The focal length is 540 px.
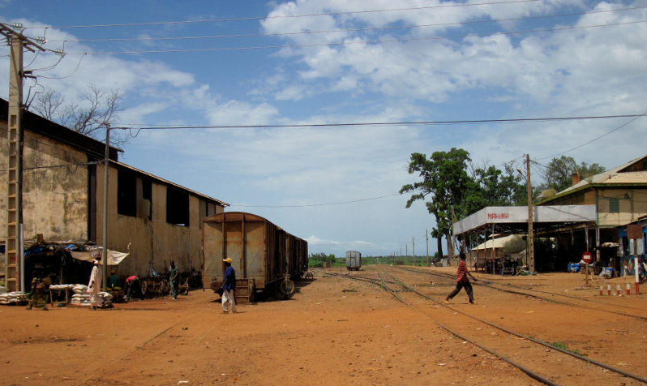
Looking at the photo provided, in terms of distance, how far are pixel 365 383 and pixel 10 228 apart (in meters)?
16.5

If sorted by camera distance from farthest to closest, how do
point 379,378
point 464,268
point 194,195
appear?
point 194,195
point 464,268
point 379,378

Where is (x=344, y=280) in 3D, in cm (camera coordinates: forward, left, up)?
(3783, -151, -612)

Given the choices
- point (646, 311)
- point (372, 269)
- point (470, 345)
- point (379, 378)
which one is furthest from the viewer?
point (372, 269)

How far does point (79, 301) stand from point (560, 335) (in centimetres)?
1556

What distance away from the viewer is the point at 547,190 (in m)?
52.6

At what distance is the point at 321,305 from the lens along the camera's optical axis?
19.3 m

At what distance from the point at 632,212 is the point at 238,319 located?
31489 mm

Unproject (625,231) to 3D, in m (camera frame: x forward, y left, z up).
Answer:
(30.55, -17.12, -2.18)

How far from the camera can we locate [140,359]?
9.39 metres

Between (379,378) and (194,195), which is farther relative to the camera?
(194,195)

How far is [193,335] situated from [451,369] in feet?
21.4

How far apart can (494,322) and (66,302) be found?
1456 cm

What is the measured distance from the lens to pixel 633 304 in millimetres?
15536

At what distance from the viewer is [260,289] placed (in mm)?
22173

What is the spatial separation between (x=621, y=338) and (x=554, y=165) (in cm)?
7264

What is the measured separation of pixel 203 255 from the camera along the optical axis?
65.8 feet

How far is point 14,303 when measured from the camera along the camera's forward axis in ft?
60.7

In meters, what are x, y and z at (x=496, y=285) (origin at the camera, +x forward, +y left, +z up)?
(26.73, -8.59, -4.57)

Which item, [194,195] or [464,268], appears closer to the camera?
[464,268]

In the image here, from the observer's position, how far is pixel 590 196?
37576mm

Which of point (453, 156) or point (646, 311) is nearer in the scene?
point (646, 311)

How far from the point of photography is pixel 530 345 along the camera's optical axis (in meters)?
9.41
